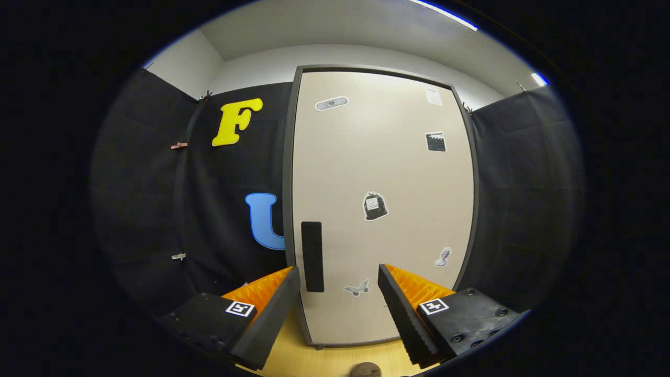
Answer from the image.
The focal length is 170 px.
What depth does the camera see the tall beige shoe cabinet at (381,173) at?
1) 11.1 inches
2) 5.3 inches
1
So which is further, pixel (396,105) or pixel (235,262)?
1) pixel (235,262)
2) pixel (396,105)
1
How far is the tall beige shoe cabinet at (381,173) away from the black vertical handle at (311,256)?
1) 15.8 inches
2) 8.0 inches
2
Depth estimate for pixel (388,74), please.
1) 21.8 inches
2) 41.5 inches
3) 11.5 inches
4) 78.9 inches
3
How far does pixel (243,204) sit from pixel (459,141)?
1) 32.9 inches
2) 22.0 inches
1
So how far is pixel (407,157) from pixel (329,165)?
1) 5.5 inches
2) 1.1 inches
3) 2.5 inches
1
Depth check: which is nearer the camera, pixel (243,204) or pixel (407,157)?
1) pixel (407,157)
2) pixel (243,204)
1
